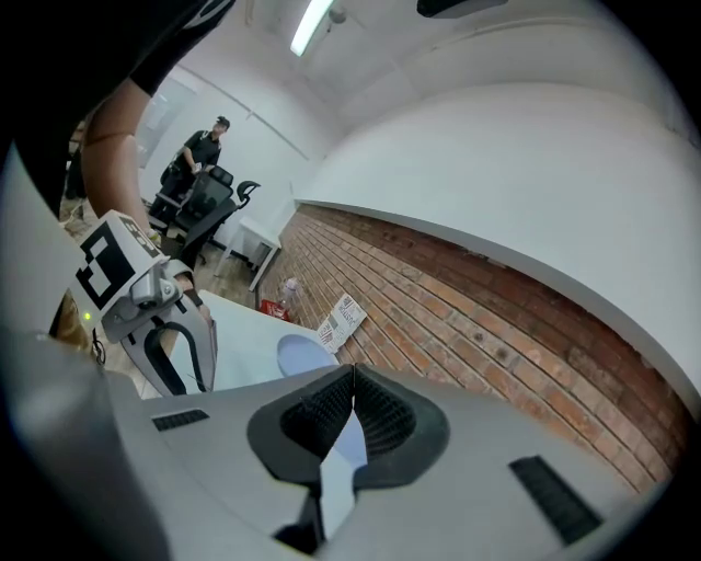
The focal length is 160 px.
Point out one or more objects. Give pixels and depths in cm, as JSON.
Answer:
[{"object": "blue plate", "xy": [305, 354], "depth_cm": 63.6}]

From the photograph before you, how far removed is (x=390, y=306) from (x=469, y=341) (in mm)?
340

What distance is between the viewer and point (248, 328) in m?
0.537

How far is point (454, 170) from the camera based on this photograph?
0.593 metres

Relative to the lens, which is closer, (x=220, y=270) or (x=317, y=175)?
(x=220, y=270)

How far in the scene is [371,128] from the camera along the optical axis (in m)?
1.822

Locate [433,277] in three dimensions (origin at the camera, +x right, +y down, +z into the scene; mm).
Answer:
(316, -13, 628)

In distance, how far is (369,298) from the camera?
80.2cm

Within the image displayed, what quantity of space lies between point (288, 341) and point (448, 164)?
1.056 m

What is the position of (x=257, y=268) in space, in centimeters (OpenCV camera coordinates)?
(-174.2, -21.8, 277.7)

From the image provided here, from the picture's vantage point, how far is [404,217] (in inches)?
27.15

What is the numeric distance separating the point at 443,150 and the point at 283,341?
3.938ft

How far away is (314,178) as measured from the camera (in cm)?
236.1

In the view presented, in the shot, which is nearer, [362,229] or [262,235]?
[362,229]

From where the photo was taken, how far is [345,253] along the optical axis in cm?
111.3

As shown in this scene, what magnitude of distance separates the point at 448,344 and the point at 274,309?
3.768ft

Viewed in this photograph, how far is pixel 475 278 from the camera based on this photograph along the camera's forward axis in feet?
1.682
